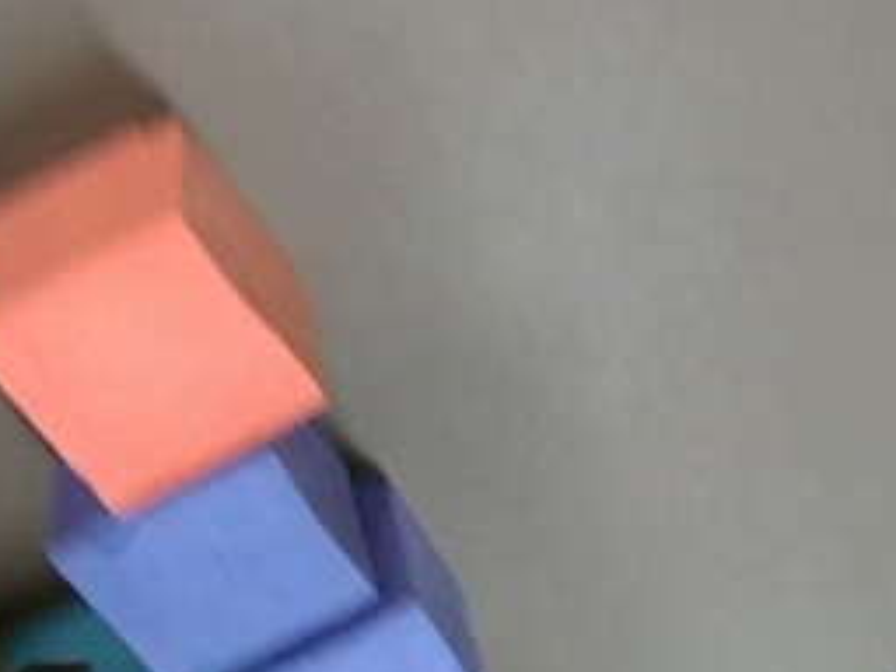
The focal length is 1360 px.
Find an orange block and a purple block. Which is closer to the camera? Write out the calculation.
Orange block: at (134, 306), depth ≈ 30.1 cm
Purple block: at (243, 565), depth ≈ 34.8 cm
Comparison: 30.1 < 34.8
Closer to the camera: orange block
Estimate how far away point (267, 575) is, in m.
0.351
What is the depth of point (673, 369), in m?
0.431
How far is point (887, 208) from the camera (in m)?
0.424
